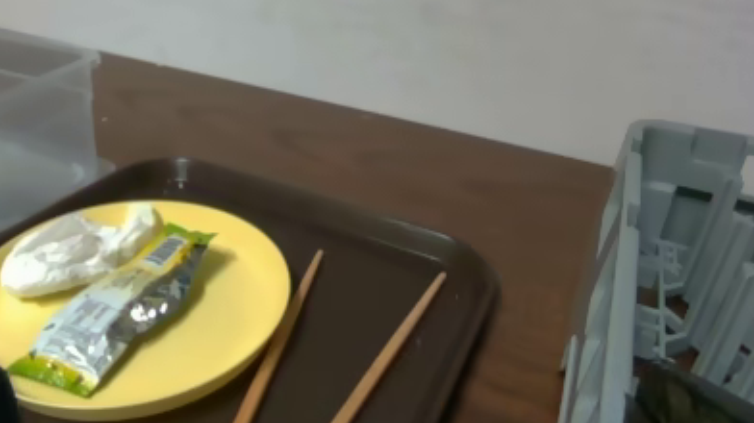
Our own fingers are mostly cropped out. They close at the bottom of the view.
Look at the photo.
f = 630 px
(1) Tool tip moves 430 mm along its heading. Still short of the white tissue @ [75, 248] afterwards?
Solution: No
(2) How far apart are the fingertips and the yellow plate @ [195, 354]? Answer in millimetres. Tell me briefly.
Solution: Something like 251 mm.
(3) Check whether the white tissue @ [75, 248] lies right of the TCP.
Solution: No
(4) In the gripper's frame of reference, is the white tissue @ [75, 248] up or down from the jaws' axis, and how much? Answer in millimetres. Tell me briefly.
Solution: It's 118 mm down in the gripper's frame.
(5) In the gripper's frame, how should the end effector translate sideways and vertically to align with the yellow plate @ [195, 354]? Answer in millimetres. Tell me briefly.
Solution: Go 63 mm left and 146 mm down.
